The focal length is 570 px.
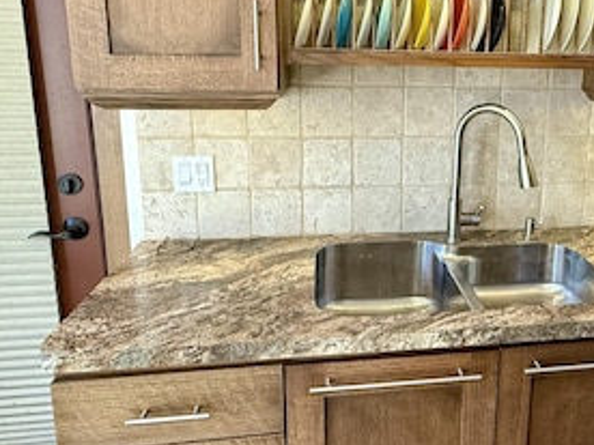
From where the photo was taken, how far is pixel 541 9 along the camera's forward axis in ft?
4.57

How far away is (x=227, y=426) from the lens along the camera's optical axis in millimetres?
1296

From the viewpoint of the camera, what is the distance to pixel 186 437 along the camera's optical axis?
1.30m

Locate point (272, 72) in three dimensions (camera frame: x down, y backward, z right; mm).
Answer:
(-351, -1326, -45)

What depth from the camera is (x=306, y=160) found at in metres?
1.73

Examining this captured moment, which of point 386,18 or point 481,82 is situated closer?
point 386,18

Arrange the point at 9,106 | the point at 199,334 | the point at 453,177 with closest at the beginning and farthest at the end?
the point at 199,334 < the point at 453,177 < the point at 9,106

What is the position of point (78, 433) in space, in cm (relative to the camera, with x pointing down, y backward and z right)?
(40, -130, -40)

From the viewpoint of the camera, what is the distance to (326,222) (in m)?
1.79

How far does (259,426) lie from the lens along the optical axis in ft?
4.26

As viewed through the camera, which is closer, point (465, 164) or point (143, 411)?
point (143, 411)

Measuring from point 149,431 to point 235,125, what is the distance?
82 centimetres

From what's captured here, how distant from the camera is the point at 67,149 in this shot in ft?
6.40

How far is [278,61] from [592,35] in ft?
2.76

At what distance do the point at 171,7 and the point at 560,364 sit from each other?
1184 mm

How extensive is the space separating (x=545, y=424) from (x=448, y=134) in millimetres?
855

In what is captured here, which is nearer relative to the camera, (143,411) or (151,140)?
(143,411)

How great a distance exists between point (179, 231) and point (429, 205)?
0.75 m

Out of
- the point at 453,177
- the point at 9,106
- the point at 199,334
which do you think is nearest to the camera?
the point at 199,334

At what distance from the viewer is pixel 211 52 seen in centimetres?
133

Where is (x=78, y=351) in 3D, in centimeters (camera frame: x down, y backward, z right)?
(23, -124, -39)

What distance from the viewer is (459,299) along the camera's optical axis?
1530 millimetres

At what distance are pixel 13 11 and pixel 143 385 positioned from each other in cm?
119
